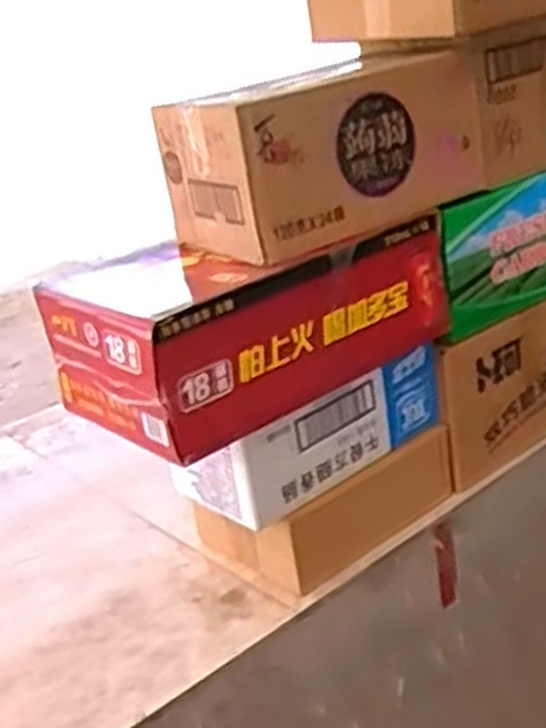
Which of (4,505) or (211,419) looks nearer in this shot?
(211,419)

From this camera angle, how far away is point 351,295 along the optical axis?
1016 mm

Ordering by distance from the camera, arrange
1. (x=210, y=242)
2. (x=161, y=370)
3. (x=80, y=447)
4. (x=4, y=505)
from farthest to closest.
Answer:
(x=80, y=447)
(x=4, y=505)
(x=210, y=242)
(x=161, y=370)

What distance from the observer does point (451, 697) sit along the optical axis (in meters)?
1.260

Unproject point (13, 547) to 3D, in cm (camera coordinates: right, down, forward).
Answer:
(-34.7, 24.7, 126.4)

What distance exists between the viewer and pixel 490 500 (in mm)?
1240

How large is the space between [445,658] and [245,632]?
358mm

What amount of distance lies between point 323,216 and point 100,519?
0.543 metres

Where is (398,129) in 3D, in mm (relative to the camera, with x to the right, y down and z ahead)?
(140, -261, 1033)

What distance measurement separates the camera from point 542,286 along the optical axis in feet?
4.054

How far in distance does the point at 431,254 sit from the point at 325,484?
29.6 cm

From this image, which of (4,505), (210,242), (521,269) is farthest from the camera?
(4,505)

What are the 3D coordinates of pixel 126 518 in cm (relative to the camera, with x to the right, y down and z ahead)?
(-19.7, 20.9, 126.8)

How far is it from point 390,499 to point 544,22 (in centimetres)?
60.6

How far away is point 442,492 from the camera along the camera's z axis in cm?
117.4

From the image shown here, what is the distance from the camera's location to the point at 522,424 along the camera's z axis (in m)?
1.266

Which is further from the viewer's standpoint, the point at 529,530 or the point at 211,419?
the point at 529,530

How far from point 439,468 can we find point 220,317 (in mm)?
404

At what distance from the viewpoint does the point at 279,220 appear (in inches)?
39.03

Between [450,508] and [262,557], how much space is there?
25.7cm

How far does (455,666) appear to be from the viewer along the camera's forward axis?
1.251 meters

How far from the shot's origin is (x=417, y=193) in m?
1.070

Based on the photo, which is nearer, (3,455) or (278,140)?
(278,140)
